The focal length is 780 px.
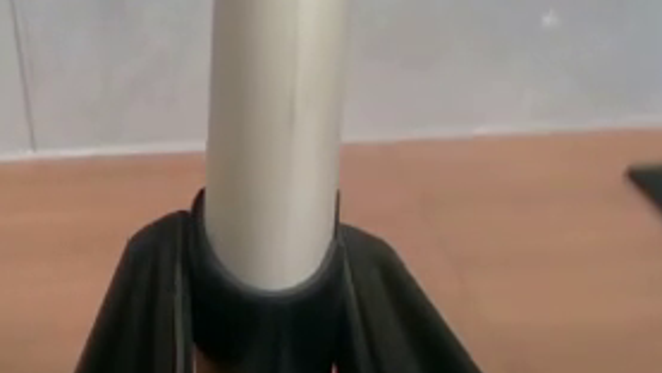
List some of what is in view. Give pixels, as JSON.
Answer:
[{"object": "cream-handled utensil", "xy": [276, 60]}]

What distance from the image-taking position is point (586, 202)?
615 millimetres

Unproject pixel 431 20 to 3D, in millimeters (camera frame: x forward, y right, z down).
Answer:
(649, 76, -129)

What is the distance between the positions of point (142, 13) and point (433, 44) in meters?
0.23

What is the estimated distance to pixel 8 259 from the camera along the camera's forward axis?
53.0cm

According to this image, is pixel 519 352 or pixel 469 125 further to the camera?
pixel 469 125

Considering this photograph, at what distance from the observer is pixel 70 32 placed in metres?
0.62

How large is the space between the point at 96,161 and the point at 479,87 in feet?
1.08

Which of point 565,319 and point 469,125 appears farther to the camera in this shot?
point 469,125

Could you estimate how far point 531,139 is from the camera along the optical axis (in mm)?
692

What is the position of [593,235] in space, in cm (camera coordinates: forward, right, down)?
(57.6, 18.2, 3.6)

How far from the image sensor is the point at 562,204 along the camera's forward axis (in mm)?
611

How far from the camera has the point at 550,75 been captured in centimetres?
69.7

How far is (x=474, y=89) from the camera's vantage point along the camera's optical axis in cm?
69.0

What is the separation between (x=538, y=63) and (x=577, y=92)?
48mm

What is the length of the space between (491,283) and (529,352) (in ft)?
0.23

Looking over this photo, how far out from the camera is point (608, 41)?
685mm
